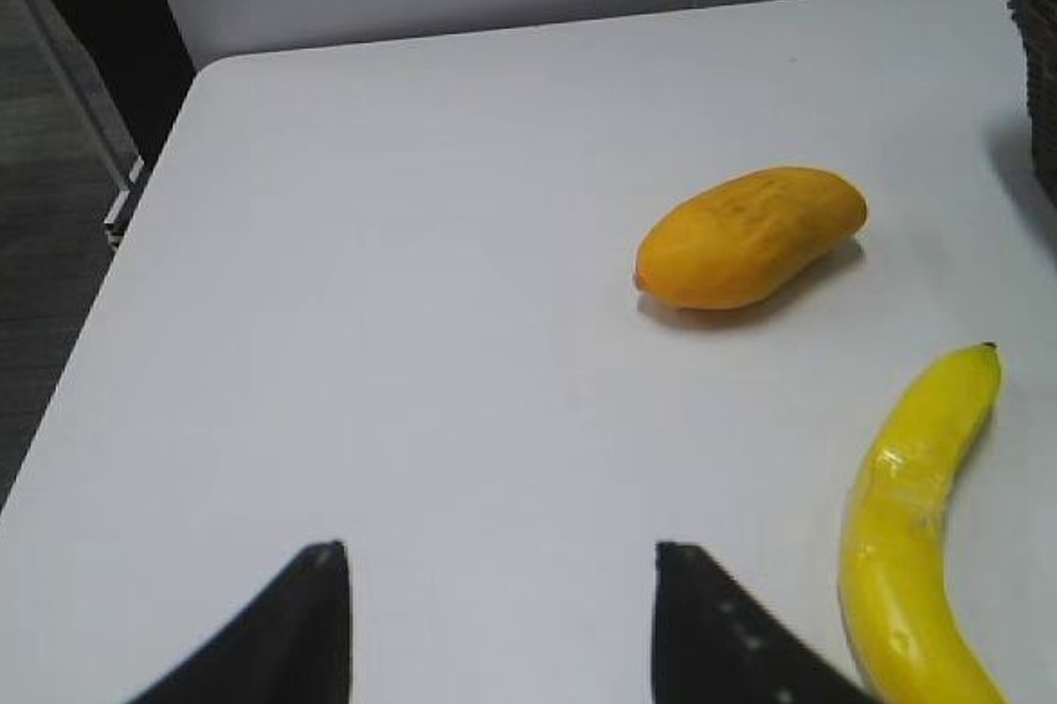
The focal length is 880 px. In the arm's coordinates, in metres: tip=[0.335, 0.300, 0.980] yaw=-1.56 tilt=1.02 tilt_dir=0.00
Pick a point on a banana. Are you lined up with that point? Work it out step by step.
Banana: at (922, 562)
Spot straight below the gripper: below the image
Offset right in the image: about 0.160 m
Offset up in the image: about 0.099 m
Image right, in the arm's axes = (cos(yaw), sin(yaw)) = (cos(-1.56), sin(-1.56)) = (0.011, -1.000)
Image up, in the arm's axes = (-sin(yaw), cos(yaw)) = (1.000, 0.011)
Move = offset right * image right + offset up * image up = 0.160 * (0.011, -1.000) + 0.099 * (1.000, 0.011) = (0.101, -0.159) m
Goal = tip + move = (0.335, 0.300) + (0.101, -0.159) = (0.436, 0.141) m
Length of the move = sqrt(0.101^2 + (-0.159)^2) = 0.188 m
Lined up (within 0.02 m)? 0.188 >= 0.02, so no
